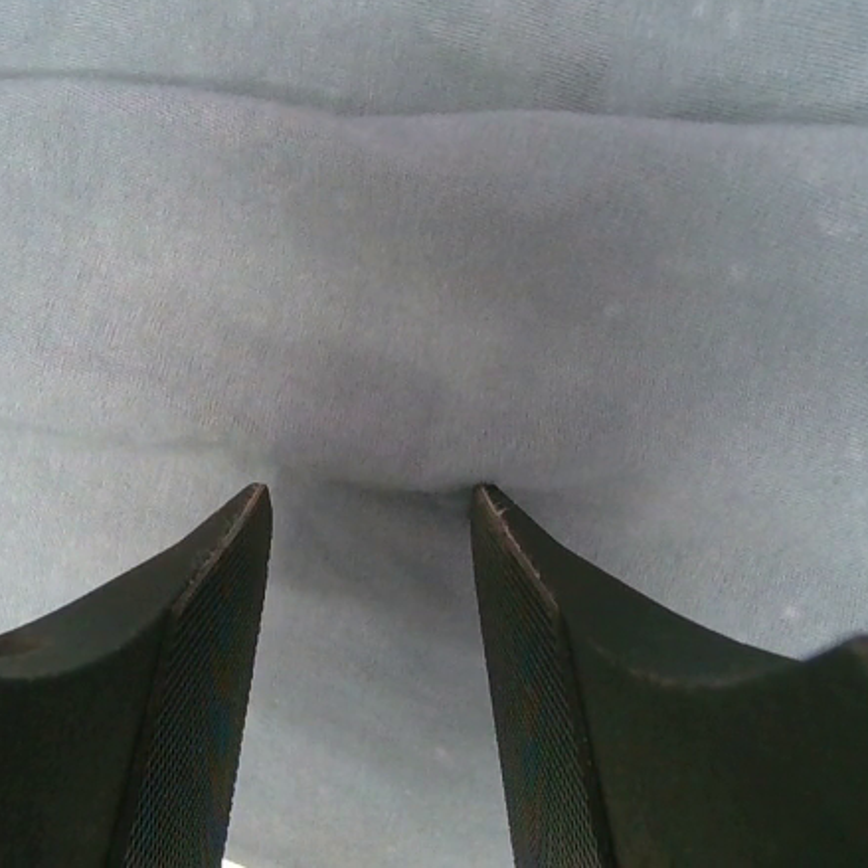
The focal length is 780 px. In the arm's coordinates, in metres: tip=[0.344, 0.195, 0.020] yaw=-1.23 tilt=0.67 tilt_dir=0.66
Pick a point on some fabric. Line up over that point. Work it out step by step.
Fabric: pixel (141, 216)
Spot straight below the gripper: (378, 489)
Gap right in the picture ≈ -0.048 m
Gap up in the picture ≈ 0.053 m
Picture right, in the arm's axes = (cos(yaw), sin(yaw)) = (cos(-1.23), sin(-1.23)) = (0.334, -0.942)
Picture up, in the arm's axes = (-sin(yaw), cos(yaw)) = (0.942, 0.334)
Move = gap right × picture right + gap up × picture up = -0.048 × (0.334, -0.942) + 0.053 × (0.942, 0.334) = (0.034, 0.063) m
New position = tip + move = (0.344, 0.195) + (0.034, 0.063) = (0.378, 0.258) m
Distance to move = √(0.034² + 0.063²) = 0.072 m
Lined up to begin with (within 0.02 m)? 0.072 ≥ 0.02, so no
